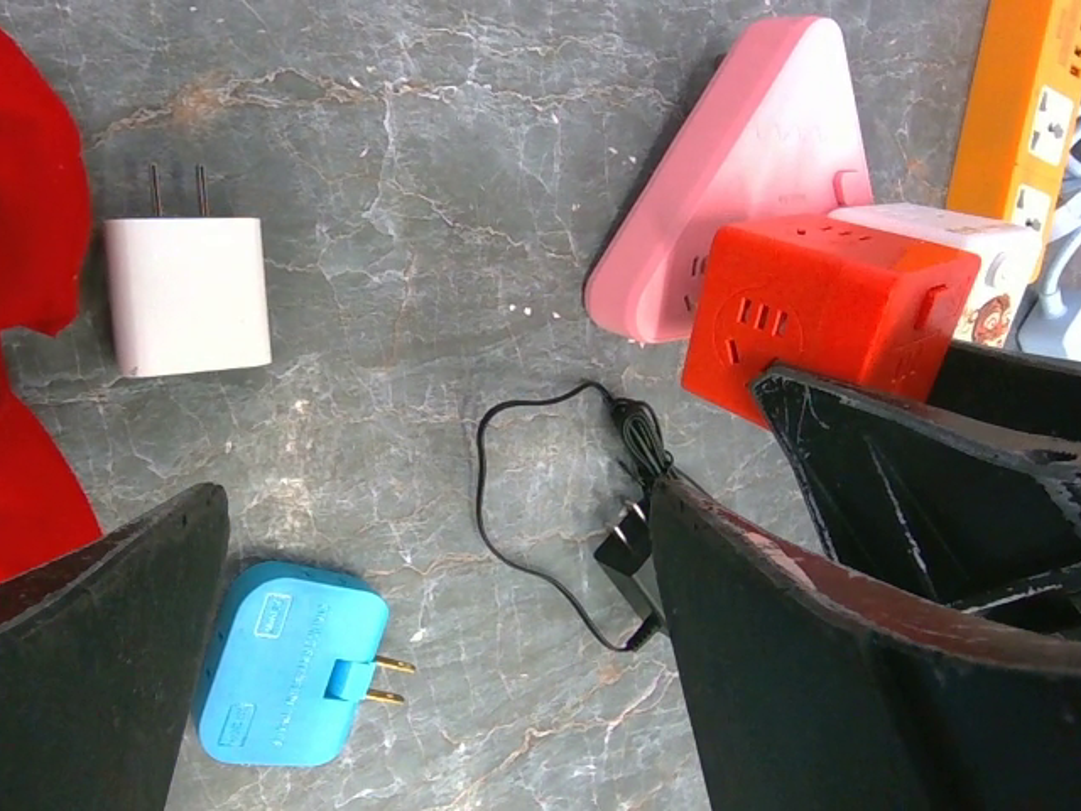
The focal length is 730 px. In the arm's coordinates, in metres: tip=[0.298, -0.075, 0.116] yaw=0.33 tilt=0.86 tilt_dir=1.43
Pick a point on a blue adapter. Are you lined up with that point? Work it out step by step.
Blue adapter: pixel (284, 669)
Spot straight below the gripper: (288, 424)
Gap right in the picture ≈ -0.008 m
Gap up in the picture ≈ -0.080 m
Picture right, in the arm's axes = (cos(yaw), sin(yaw)) = (cos(0.33), sin(0.33)) = (0.946, 0.324)
Picture up, in the arm's axes = (-sin(yaw), cos(yaw)) = (-0.324, 0.946)
Move = gap right · picture right + gap up · picture up = -0.008 · (0.946, 0.324) + (-0.080) · (-0.324, 0.946) = (0.018, -0.078) m
Goal = tip + move = (0.298, -0.075) + (0.018, -0.078) = (0.316, -0.153) m
Distance to move = √(0.018² + (-0.078)²) = 0.080 m
Lined up (within 0.02 m)? 0.080 ≥ 0.02, so no
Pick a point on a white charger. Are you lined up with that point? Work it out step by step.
White charger: pixel (188, 293)
Spot straight below the gripper: (288, 424)
Gap right in the picture ≈ -0.034 m
Gap up in the picture ≈ 0.042 m
Picture right, in the arm's axes = (cos(yaw), sin(yaw)) = (cos(0.33), sin(0.33)) = (0.946, 0.324)
Picture up, in the arm's axes = (-sin(yaw), cos(yaw)) = (-0.324, 0.946)
Move = gap right · picture right + gap up · picture up = -0.034 · (0.946, 0.324) + 0.042 · (-0.324, 0.946) = (-0.046, 0.029) m
Goal = tip + move = (0.298, -0.075) + (-0.046, 0.029) = (0.252, -0.046) m
Distance to move = √((-0.046)² + 0.029²) = 0.054 m
Lined up (within 0.02 m)? 0.054 ≥ 0.02, so no
